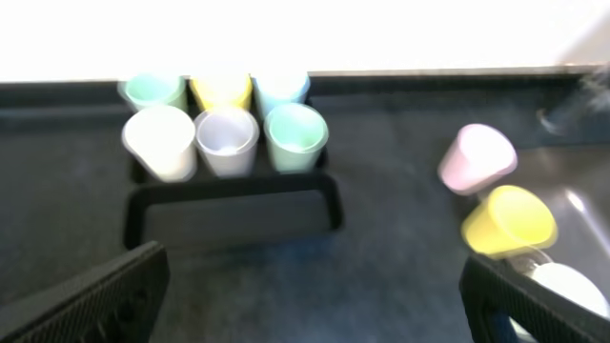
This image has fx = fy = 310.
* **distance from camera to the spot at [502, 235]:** 0.368 m
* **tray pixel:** [234, 218]
